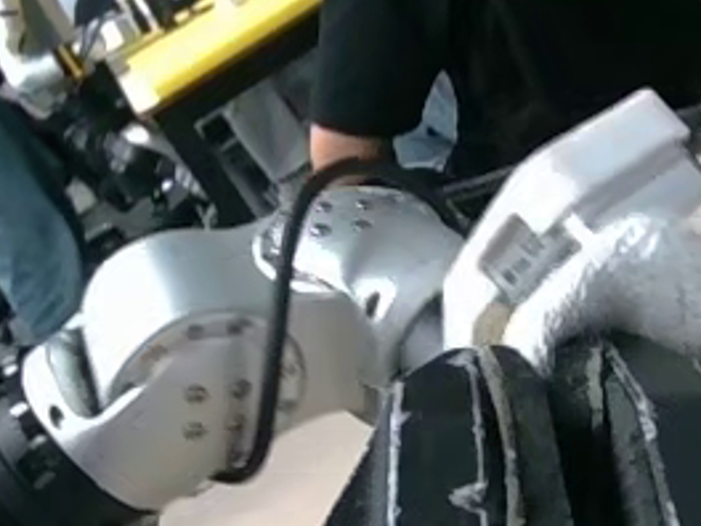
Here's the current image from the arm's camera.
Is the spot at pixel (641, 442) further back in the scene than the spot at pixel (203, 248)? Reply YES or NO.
NO
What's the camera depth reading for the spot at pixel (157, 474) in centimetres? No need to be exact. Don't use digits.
Twenty-eight centimetres
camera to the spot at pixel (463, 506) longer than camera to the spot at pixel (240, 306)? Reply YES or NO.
NO
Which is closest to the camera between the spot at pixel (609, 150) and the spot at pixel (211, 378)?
The spot at pixel (609, 150)
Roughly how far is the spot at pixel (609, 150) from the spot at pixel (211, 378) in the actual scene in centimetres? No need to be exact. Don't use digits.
Twelve centimetres
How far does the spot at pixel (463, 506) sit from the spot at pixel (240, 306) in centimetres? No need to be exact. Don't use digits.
Twenty centimetres
